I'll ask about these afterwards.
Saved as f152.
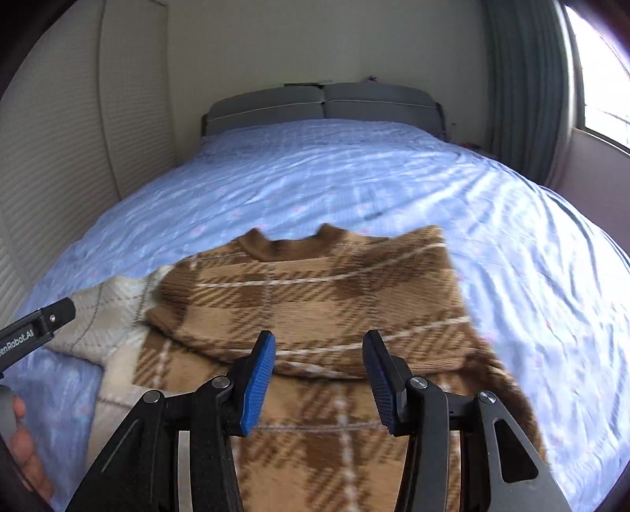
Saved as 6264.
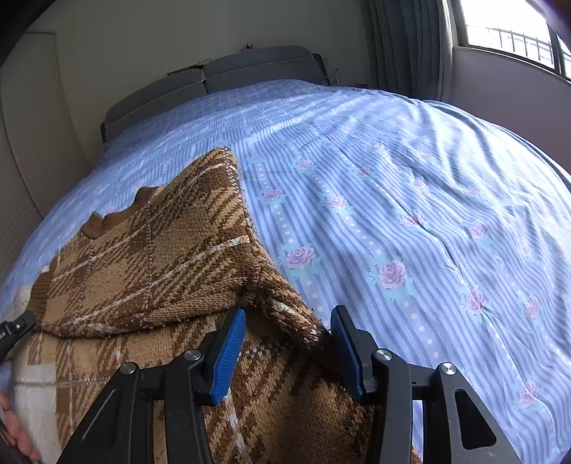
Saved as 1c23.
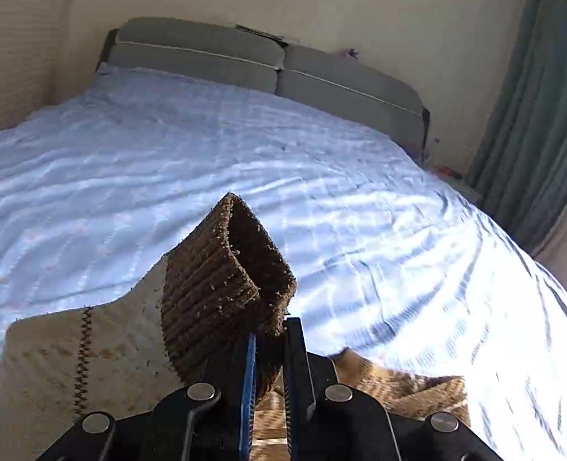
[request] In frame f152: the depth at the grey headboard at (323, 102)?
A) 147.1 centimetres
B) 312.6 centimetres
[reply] A) 147.1 centimetres
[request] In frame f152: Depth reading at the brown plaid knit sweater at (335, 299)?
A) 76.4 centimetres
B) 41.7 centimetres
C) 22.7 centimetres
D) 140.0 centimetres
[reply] C) 22.7 centimetres
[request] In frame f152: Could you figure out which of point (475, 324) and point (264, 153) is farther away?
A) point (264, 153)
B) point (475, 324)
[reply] A) point (264, 153)
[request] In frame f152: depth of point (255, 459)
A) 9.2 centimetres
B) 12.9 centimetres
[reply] B) 12.9 centimetres
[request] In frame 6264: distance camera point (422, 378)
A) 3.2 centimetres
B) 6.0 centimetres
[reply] B) 6.0 centimetres
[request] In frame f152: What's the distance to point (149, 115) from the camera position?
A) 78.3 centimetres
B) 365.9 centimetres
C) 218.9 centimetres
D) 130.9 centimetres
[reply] D) 130.9 centimetres
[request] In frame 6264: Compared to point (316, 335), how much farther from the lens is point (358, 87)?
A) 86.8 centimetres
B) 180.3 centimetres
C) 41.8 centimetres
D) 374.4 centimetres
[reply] B) 180.3 centimetres
